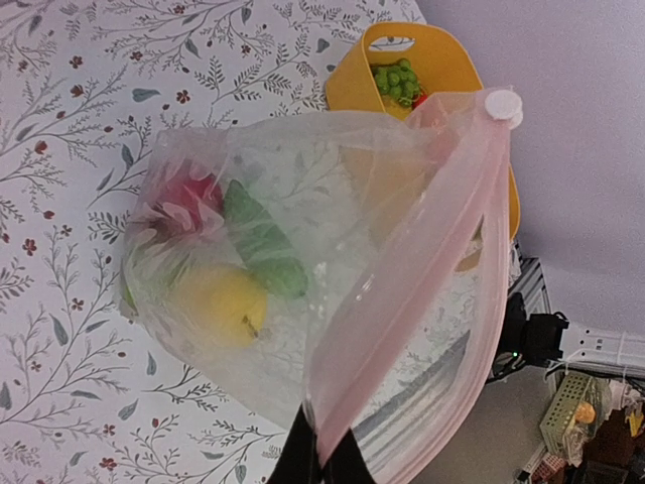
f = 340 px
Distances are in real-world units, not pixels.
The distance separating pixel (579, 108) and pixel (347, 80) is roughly 0.427 m.
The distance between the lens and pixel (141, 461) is 0.293 m.
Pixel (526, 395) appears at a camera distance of 0.626 m.
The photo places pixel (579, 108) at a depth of 0.450 m.
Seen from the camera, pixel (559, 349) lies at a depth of 0.418 m.
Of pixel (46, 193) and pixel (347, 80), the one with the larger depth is pixel (347, 80).
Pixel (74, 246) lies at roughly 0.288 m from the camera.
